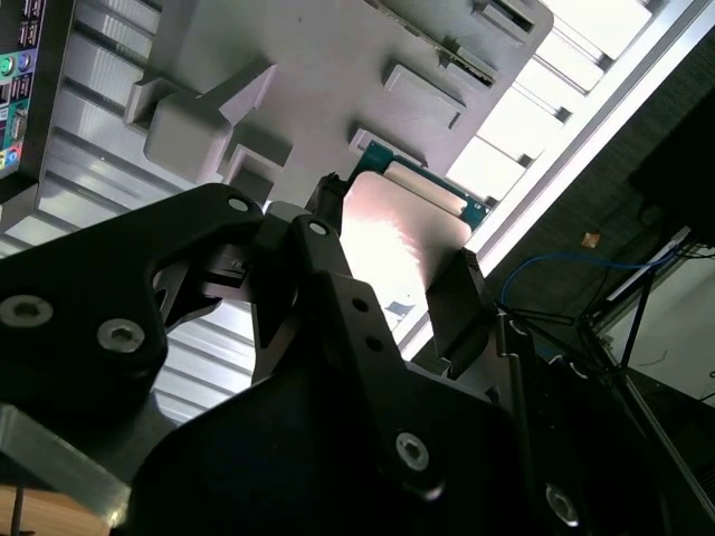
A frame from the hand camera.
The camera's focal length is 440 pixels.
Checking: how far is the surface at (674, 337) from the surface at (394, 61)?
I get 140.7 cm.
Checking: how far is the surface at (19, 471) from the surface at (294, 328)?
I get 5.0 cm.
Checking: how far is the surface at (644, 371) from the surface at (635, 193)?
I get 58.5 cm.
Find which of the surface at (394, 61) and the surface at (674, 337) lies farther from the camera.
The more distant is the surface at (674, 337).
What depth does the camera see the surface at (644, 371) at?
Its depth is about 139.1 cm.
